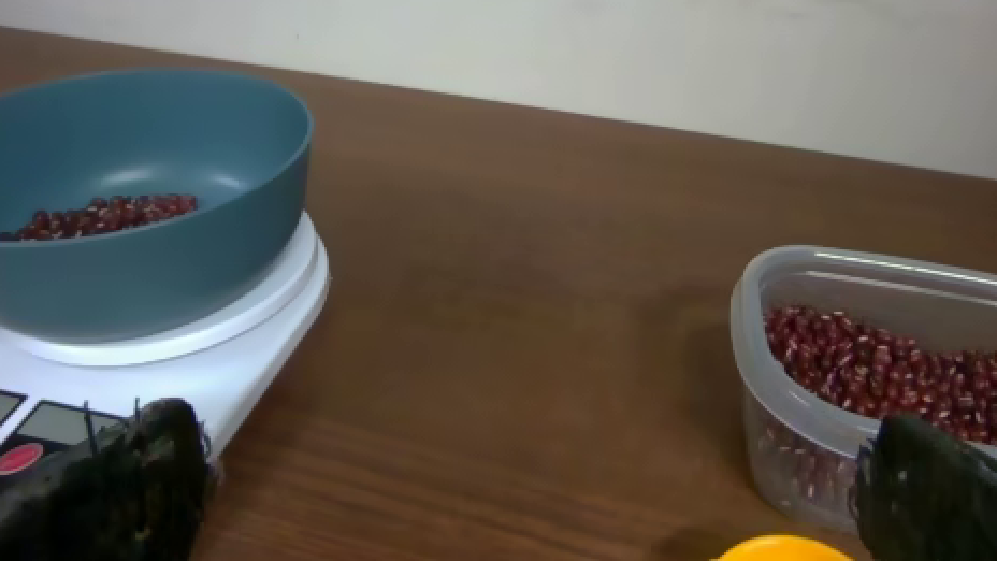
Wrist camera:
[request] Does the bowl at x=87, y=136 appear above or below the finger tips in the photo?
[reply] Above
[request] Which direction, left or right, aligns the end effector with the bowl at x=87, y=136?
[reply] Left
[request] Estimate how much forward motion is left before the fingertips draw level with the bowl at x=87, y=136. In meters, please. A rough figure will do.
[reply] 0.27 meters
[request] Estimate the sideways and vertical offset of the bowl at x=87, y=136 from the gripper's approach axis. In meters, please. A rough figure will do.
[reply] Left: 0.24 meters and down: 0.06 meters
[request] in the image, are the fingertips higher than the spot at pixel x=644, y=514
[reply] Yes
